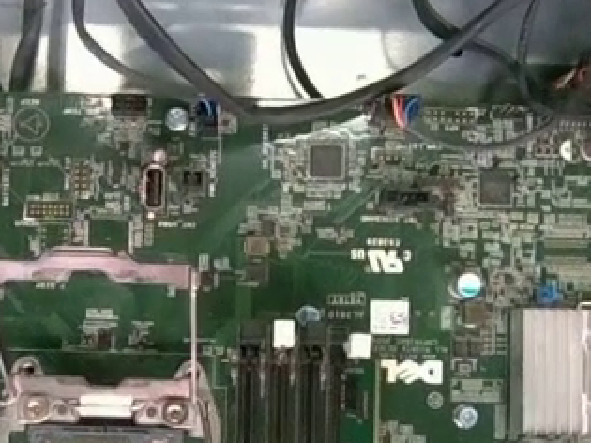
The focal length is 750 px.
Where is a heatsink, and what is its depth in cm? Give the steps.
Location: (584, 363)
Edge pixels: (584, 308), (584, 436)
Size in the image = 436 - 308 = 128 px
Real size ≈ 4.2 cm
Depth = focal length * real size / size in the image = 750 * 4.2 / 128 = 24.6 cm
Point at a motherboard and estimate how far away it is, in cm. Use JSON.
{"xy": [121, 297], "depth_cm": 25.3}
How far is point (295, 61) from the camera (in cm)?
26.0
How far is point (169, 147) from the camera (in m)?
0.256
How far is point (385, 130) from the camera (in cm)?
25.6
